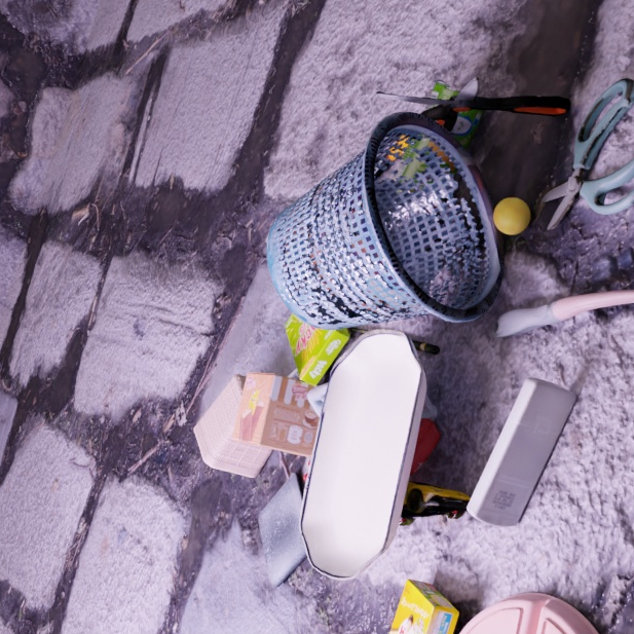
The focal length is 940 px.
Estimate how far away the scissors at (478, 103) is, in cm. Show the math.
Edge pixels: (376, 92), (570, 109)
Actual size across the view ≈ 20.5 cm
Size in the image = √((570 - 376)² + (109 - 92)²) = 195 px
Depth = focal length · actual size / size in the image = 940 · 20.5 / 195 = 98.8 cm
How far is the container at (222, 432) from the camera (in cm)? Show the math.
Edge pixels: (222, 390), (255, 477)
Actual size across the view ≈ 13.1 cm
Size in the image = √((255 - 222)² + (477 - 390)²) = 93 px
Depth = focal length · actual size / size in the image = 940 · 13.1 / 93 = 132.4 cm
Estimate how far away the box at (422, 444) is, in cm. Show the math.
Edge pixels: (315, 386), (428, 459)
Actual size across the view ≈ 15.6 cm
Size in the image = √((428 - 315)² + (459 - 386)²) = 135 px
Depth = focal length · actual size / size in the image = 940 · 15.6 / 135 = 108.6 cm
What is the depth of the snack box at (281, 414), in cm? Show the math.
Edge pixels: (238, 406), (318, 425)
Actual size across the view ≈ 10.8 cm
Size in the image = √((318 - 238)² + (425 - 406)²) = 82 px
Depth = focal length · actual size / size in the image = 940 · 10.8 / 82 = 123.8 cm
